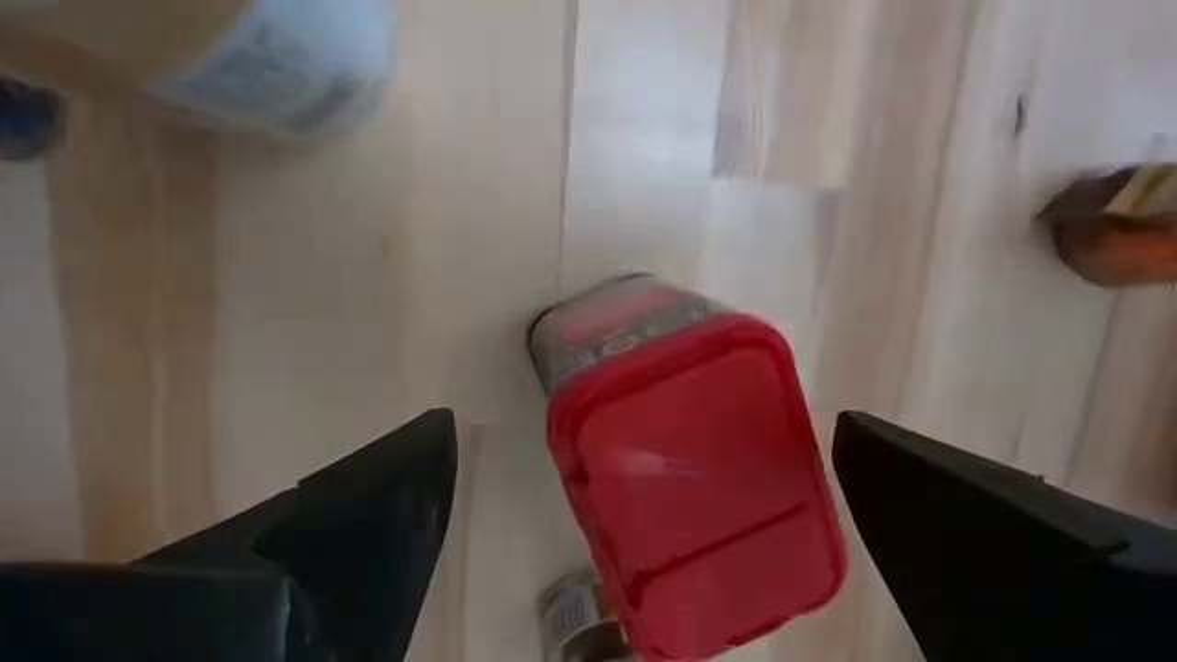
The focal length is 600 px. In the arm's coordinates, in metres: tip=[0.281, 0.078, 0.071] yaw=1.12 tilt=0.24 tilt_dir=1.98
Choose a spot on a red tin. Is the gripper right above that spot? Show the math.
Red tin: pixel (690, 479)
Spot straight below the gripper: (655, 435)
Gap right in the picture ~ 0.006 m
Gap up in the picture ~ -0.008 m
Picture right, in the arm's axes = (cos(yaw), sin(yaw)) = (cos(1.12), sin(1.12)) = (0.436, 0.900)
Picture up, in the arm's axes = (-sin(yaw), cos(yaw)) = (-0.900, 0.436)
Move = gap right * picture right + gap up * picture up = 0.006 * (0.436, 0.900) + (-0.008) * (-0.900, 0.436) = (0.010, 0.002) m
Target = tip + move = (0.281, 0.078) + (0.010, 0.002) = (0.291, 0.080) m
Length of the move = sqrt(0.010**2 + 0.002**2) = 0.010 m
Lined up (within 0.02 m)? 0.010 < 0.02, so yes
